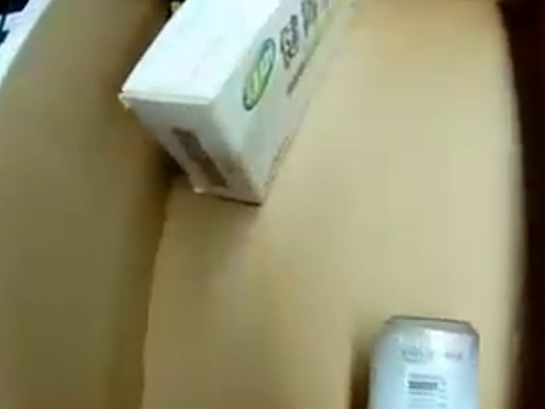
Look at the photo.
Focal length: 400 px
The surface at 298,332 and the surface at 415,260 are 2 inches apart.
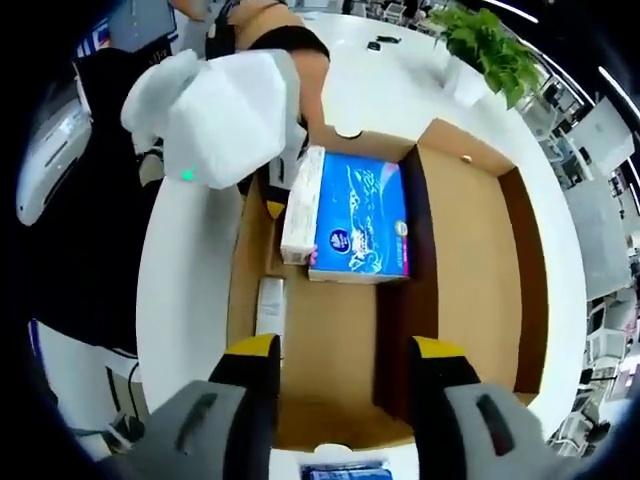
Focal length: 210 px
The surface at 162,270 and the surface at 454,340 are 13 inches apart.
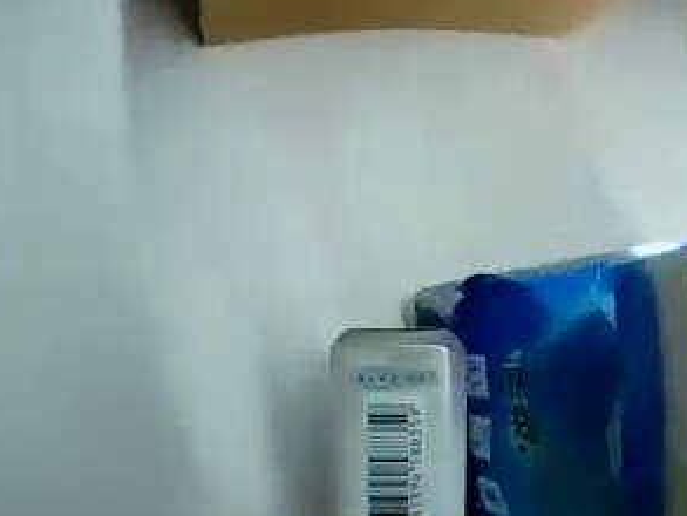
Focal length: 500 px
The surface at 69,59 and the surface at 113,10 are 1 inch apart.
